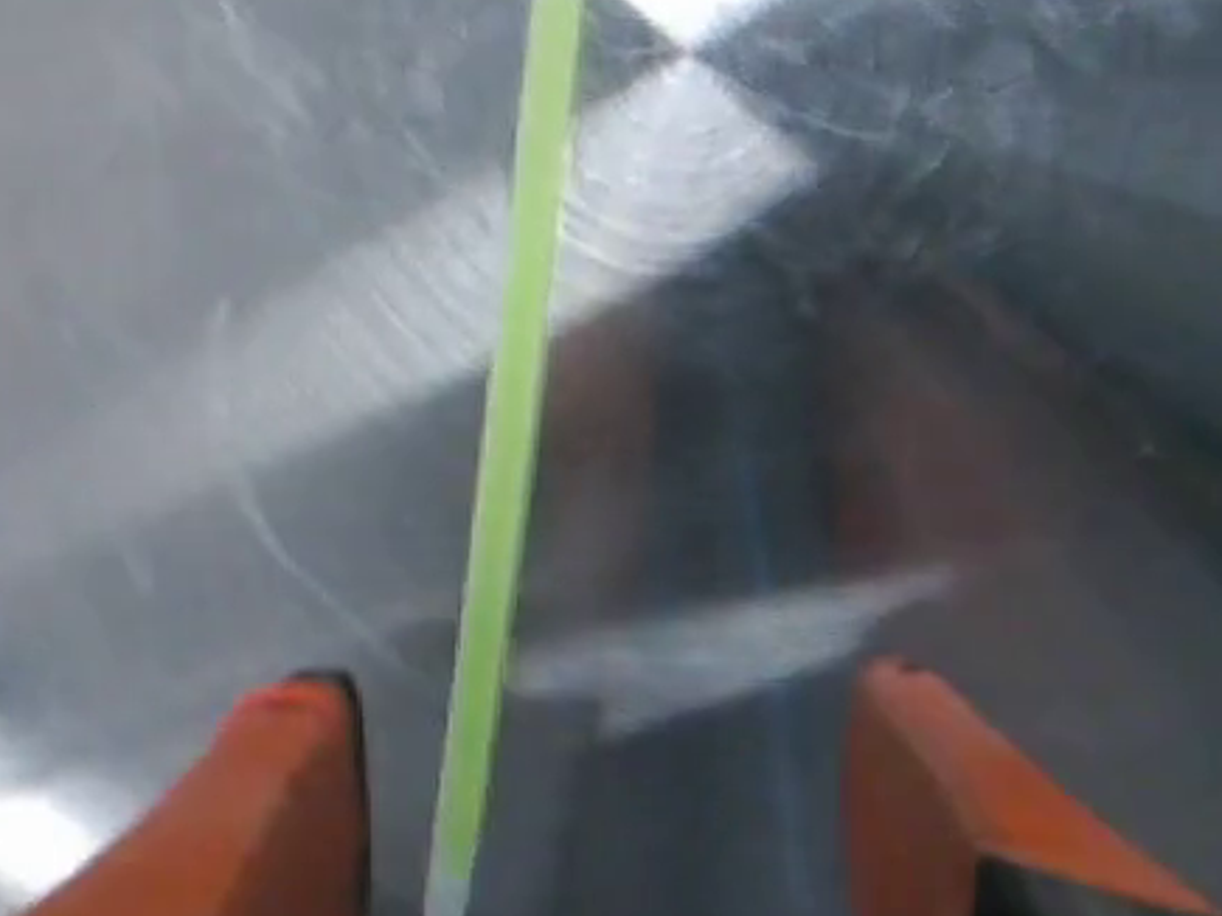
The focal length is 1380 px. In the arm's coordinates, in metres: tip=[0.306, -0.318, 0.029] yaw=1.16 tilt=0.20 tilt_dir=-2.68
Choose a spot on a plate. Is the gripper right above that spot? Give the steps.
Plate: at (1099, 209)
Where the gripper would land: (648, 619)
Gap right in the image ≈ 0.042 m
Gap up in the image ≈ 0.046 m
Image right, in the arm's axes = (cos(yaw), sin(yaw)) = (cos(1.16), sin(1.16)) = (0.399, 0.917)
Image up, in the arm's axes = (-sin(yaw), cos(yaw)) = (-0.917, 0.399)
Move = gap right * image right + gap up * image up = 0.042 * (0.399, 0.917) + 0.046 * (-0.917, 0.399) = (-0.025, 0.057) m
Target = tip + move = (0.306, -0.318) + (-0.025, 0.057) = (0.281, -0.261) m
Length of the move = sqrt((-0.025)^2 + 0.057^2) = 0.062 m
Lined up (within 0.02 m)? 0.062 >= 0.02, so no
